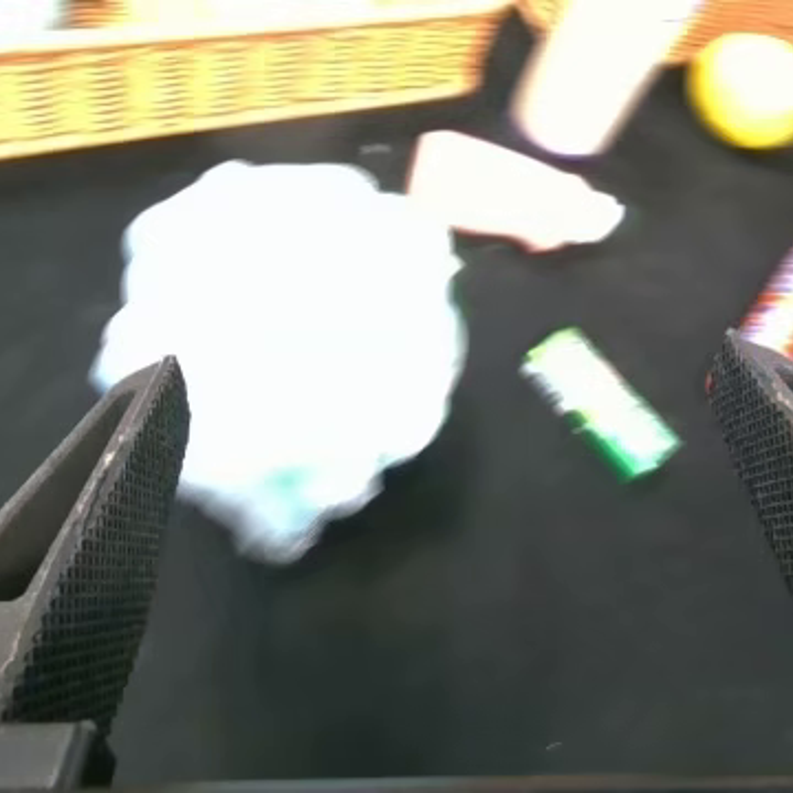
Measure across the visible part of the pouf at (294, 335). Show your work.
Physical size ≈ 13.1 cm
Endpoints: (179, 193), (398, 464)
Size in the image = sqrt((398 - 179)^2 + (464 - 193)^2) = 348 px
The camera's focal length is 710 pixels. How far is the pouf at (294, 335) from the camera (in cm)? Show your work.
Distance from the camera = focal length * physical size / size in the image = 710 * 13.1 / 348 = 26.7 cm
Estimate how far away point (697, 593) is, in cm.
33.6
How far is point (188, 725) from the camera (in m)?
0.258
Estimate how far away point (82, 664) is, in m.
0.081
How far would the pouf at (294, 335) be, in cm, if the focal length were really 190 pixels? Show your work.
Distance from the camera = focal length * physical size / size in the image = 190 * 13.1 / 348 = 7.2 cm
